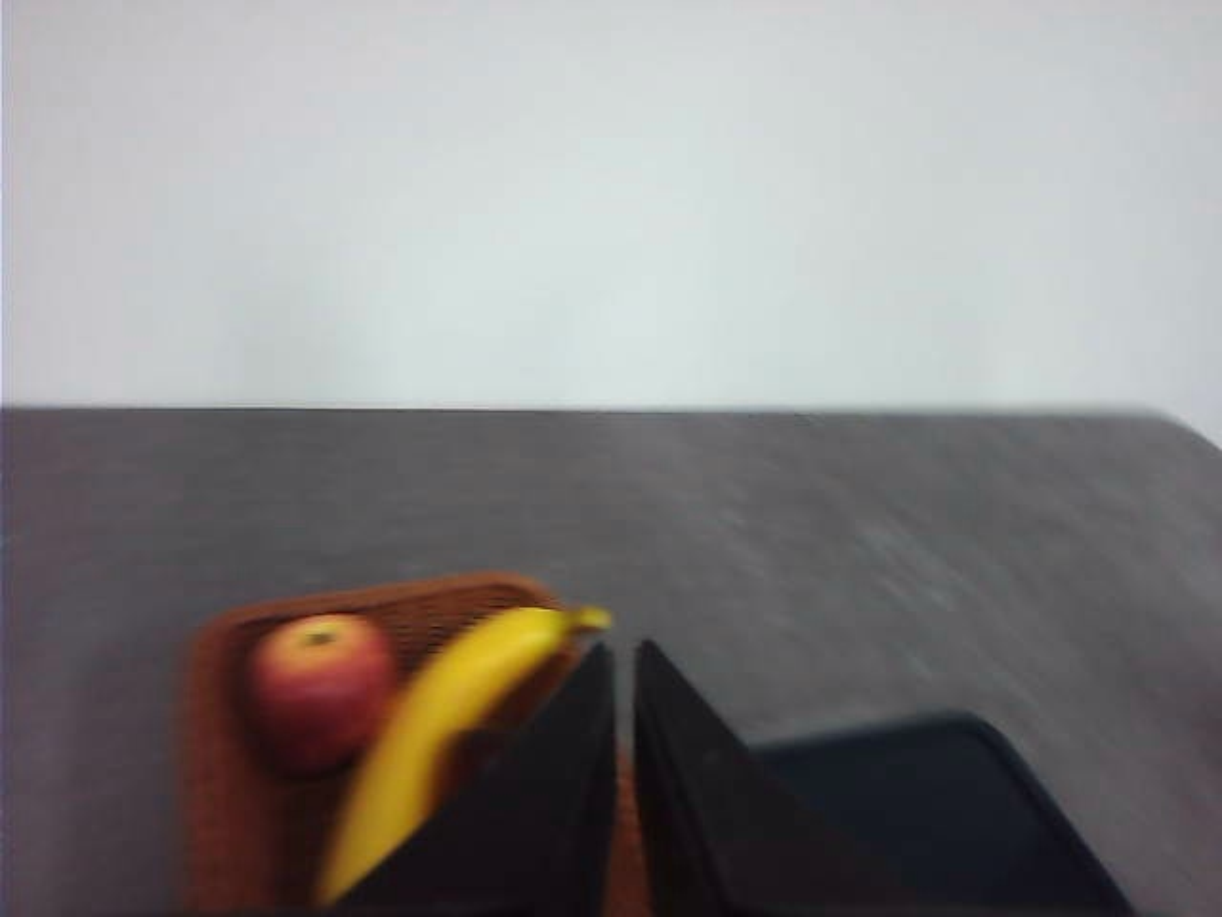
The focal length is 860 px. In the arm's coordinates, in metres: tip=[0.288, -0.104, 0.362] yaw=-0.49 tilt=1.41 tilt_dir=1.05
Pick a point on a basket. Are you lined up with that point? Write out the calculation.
Basket: at (212, 767)
Where the gripper would land, going straight down: below the image
Offset right in the image: about -0.146 m
Offset up in the image: about 0.182 m
Image right, in the arm's axes = (cos(yaw), sin(yaw)) = (cos(-0.49), sin(-0.49)) = (0.882, -0.471)
Image up, in the arm's axes = (-sin(yaw), cos(yaw)) = (0.471, 0.882)
Move = offset right * image right + offset up * image up = -0.146 * (0.882, -0.471) + 0.182 * (0.471, 0.882) = (-0.043, 0.229) m
Target = tip + move = (0.288, -0.104) + (-0.043, 0.229) = (0.245, 0.125) m
Distance to move = sqrt((-0.043)^2 + 0.229^2) = 0.233 m
Lined up (within 0.02 m)? 0.233 >= 0.02, so no
